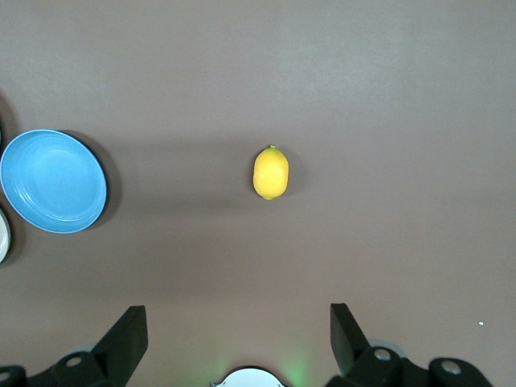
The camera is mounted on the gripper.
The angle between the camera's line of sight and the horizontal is 73 degrees.
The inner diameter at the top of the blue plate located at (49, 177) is 0.184 m.
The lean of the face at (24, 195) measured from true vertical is 71 degrees.
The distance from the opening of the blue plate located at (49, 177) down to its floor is 0.016 m.
